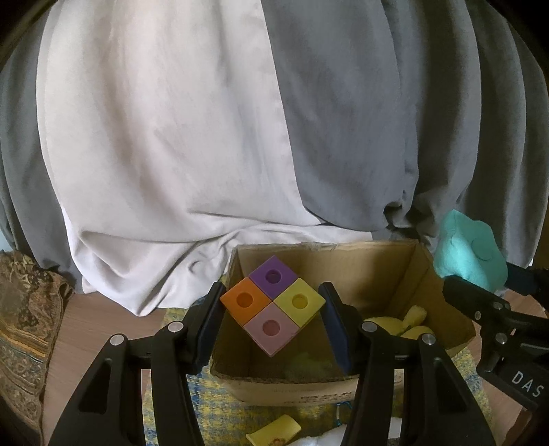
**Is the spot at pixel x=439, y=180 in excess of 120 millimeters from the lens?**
Yes

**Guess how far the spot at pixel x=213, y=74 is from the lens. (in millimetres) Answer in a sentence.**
Measured from the camera, the spot at pixel x=213, y=74 is 188 millimeters away.

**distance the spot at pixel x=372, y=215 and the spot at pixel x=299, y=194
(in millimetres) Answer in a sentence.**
The distance from the spot at pixel x=372, y=215 to the spot at pixel x=299, y=194 is 142 millimeters.

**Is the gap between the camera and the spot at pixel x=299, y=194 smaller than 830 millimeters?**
Yes

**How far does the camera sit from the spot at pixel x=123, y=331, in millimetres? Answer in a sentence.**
The photo places the spot at pixel x=123, y=331 at a depth of 287 millimeters.

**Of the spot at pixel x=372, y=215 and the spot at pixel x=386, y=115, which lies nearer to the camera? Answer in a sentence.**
Between the spot at pixel x=386, y=115 and the spot at pixel x=372, y=215, the nearer to the camera turns out to be the spot at pixel x=386, y=115.

